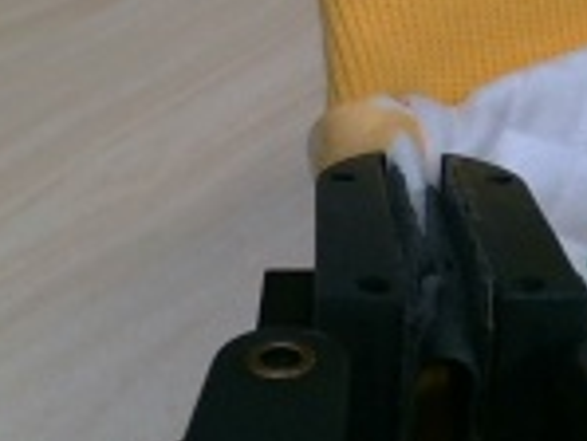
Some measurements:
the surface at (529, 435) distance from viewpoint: 8 centimeters.
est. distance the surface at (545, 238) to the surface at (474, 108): 3 centimeters.
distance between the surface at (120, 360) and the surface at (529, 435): 15 centimeters.
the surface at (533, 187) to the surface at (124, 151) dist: 16 centimeters.
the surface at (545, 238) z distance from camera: 8 centimeters.
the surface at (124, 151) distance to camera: 25 centimeters.
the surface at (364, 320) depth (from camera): 8 centimeters.
